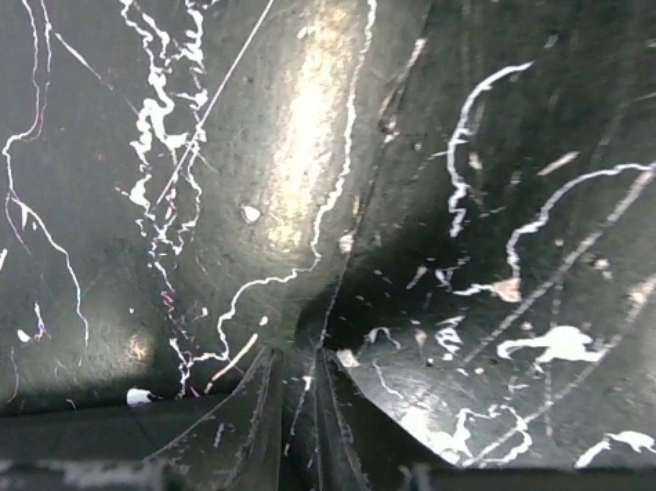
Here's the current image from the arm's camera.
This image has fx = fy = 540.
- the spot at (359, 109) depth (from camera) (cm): 12
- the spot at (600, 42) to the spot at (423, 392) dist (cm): 7
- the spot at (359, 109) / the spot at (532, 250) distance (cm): 5
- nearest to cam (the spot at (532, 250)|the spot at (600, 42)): spot at (600, 42)
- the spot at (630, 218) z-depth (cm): 11
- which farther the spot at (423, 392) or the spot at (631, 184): spot at (631, 184)
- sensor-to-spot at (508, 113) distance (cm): 11
